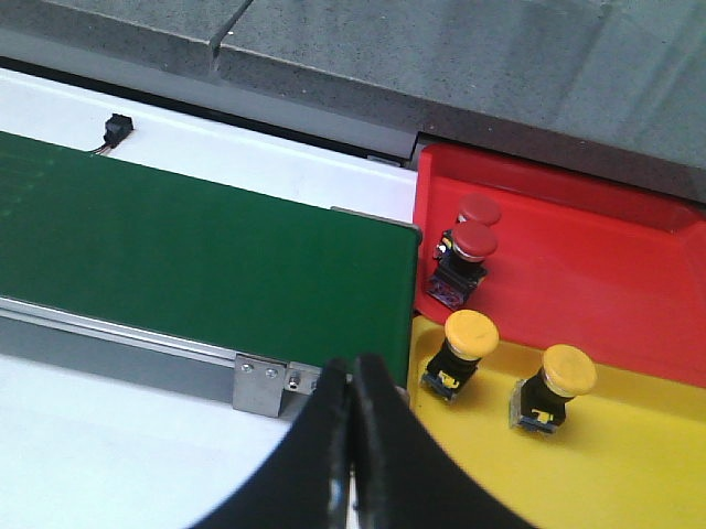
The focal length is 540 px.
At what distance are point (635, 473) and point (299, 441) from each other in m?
0.414

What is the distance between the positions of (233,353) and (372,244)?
14.2cm

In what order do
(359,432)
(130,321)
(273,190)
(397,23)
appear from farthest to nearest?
(397,23), (273,190), (130,321), (359,432)

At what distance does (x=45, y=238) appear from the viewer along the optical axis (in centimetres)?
37.3

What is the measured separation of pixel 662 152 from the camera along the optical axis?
552 millimetres

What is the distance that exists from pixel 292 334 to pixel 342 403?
268 millimetres

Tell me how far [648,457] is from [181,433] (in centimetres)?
34.4

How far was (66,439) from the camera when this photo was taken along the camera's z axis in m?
0.353

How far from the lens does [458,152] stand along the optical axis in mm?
591

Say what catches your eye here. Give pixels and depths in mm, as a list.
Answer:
- green conveyor belt (200, 266): 380 mm
- yellow tray (618, 464): 407 mm
- red tray (618, 266): 561 mm

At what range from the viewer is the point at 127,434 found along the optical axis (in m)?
0.362

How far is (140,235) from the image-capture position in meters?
0.390

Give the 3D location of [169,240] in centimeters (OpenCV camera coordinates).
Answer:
(-12.9, -0.8, 39.0)

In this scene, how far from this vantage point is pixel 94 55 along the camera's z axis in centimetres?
58.6

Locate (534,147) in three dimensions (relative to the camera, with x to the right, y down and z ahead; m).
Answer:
(0.190, -0.108, 0.562)

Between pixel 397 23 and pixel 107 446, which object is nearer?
pixel 107 446

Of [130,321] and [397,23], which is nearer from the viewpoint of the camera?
[130,321]

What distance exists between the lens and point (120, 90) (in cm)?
61.6
